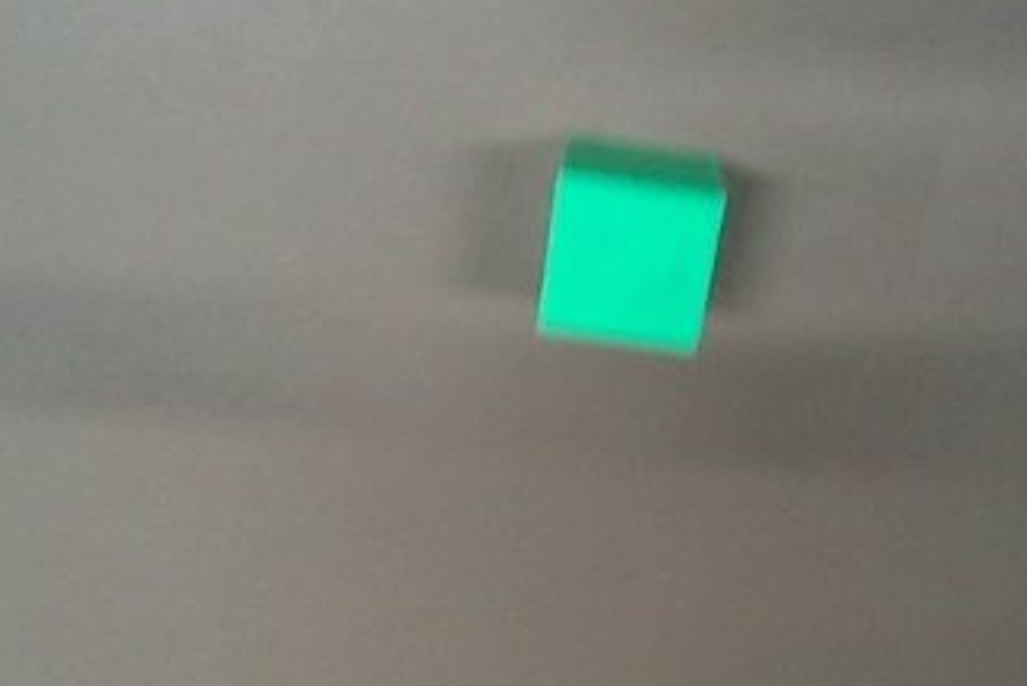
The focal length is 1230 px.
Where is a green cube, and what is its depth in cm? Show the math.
Position in the image: (630, 248)
Opposite edges: (546, 234), (719, 259)
Size in the image = √((719 − 546)² + (259 − 234)²) = 175 px
Real size ≈ 3.6 cm
Depth = focal length × real size / size in the image = 1230 × 3.6 / 175 = 25.3 cm
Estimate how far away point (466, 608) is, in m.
0.332
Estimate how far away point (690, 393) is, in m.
0.303
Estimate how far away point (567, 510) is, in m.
0.318
